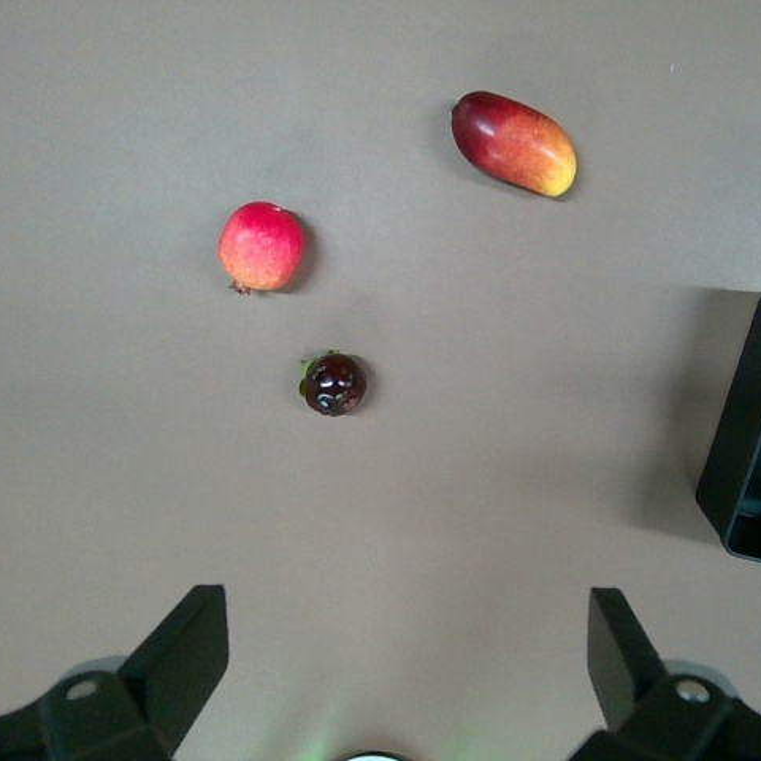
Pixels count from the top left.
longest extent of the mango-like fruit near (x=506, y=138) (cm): 11.9
